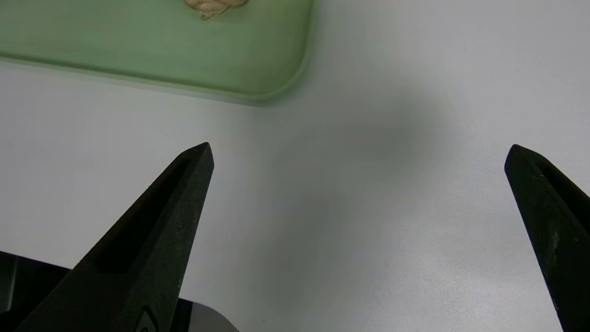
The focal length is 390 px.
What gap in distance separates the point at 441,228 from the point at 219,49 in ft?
0.606

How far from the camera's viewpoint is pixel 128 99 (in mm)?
281

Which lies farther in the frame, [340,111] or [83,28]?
[83,28]

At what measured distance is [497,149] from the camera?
223mm

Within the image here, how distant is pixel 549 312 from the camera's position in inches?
8.51

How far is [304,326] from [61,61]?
25.5 cm

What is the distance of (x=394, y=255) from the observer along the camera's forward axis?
0.238m

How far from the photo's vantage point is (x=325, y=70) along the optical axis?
247mm

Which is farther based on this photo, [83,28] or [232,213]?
[83,28]

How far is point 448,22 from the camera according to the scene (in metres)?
0.228

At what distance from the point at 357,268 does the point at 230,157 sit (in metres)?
0.111

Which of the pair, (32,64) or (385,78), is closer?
(385,78)

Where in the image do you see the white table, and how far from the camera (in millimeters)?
[416, 195], 234 millimeters

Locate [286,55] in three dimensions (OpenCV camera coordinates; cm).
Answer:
(-0.5, -7.1, 25.1)

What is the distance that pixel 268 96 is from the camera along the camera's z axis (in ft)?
0.809

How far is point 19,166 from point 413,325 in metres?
0.307

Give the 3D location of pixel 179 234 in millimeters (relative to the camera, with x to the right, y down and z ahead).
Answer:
(-28, 17, 96)

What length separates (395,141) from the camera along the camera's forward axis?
23.7 centimetres
